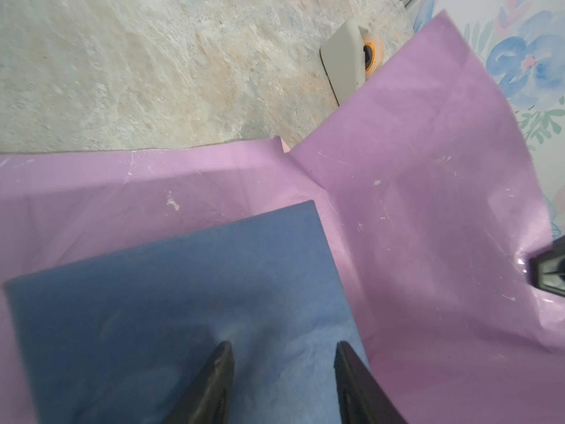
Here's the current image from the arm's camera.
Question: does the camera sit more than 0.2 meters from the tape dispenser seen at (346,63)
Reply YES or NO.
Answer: YES

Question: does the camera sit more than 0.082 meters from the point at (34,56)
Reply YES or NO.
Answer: YES

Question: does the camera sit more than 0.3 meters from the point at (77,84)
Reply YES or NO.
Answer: NO

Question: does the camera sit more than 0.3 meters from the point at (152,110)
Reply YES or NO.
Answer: NO

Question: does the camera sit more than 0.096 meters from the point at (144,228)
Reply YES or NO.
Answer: YES

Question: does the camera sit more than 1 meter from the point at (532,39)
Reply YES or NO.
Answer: NO

